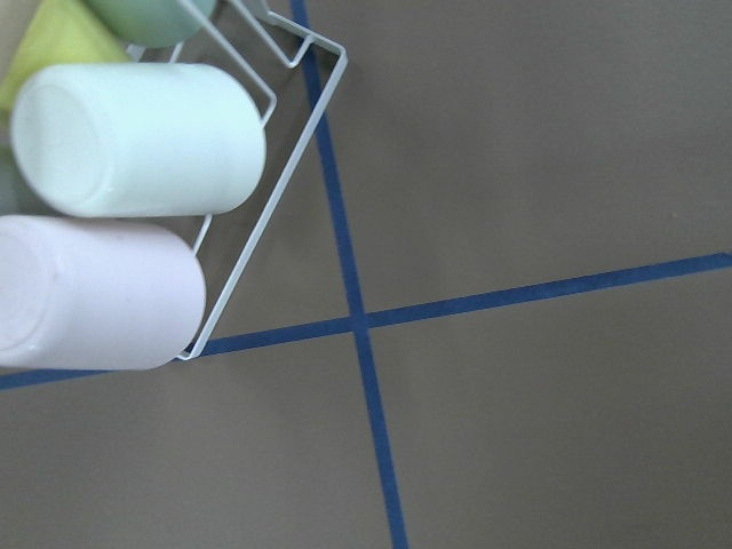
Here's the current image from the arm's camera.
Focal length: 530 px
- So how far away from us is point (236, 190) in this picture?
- Approx. 0.255m
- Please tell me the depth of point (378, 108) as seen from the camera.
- Approx. 0.350m
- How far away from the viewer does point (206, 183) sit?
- Approx. 0.236m
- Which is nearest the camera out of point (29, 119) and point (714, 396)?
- Point (29, 119)
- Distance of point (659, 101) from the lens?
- Approx. 0.335m
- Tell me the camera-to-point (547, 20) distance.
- Approx. 0.342m
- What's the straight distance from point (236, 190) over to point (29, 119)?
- Approx. 0.087m
